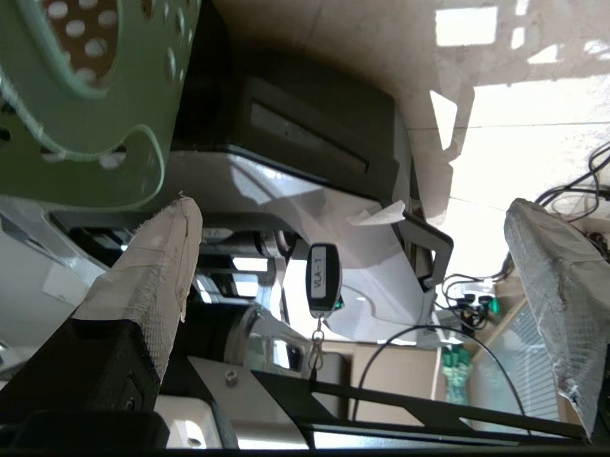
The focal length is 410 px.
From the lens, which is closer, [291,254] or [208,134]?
[208,134]

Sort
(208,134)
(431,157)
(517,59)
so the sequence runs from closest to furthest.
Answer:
(208,134), (517,59), (431,157)

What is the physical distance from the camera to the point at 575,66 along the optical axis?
1.435 feet

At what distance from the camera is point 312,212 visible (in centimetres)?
36.6

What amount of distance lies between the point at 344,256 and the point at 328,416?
0.178 meters

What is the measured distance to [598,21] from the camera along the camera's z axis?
390mm

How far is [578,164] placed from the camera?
574 mm

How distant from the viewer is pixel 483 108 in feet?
1.686

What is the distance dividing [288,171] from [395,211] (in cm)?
11.3

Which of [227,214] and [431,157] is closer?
[227,214]

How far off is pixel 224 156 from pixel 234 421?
0.618 ft

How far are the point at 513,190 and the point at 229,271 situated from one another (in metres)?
0.465

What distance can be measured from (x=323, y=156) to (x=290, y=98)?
0.198 feet

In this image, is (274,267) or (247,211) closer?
(247,211)

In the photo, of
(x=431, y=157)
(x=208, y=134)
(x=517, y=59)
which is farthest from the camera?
(x=431, y=157)

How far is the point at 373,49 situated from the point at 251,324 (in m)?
0.347

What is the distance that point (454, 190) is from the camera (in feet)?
2.241

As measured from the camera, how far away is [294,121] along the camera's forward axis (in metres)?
0.353

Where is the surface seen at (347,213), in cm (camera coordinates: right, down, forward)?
(3.9, -1.4, 37.0)

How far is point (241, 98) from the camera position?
1.076ft

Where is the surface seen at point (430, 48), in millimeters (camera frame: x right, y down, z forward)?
(145, -209, 468)

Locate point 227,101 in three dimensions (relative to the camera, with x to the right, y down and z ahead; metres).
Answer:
(-0.061, -0.101, 0.326)

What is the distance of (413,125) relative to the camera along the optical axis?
0.580 m
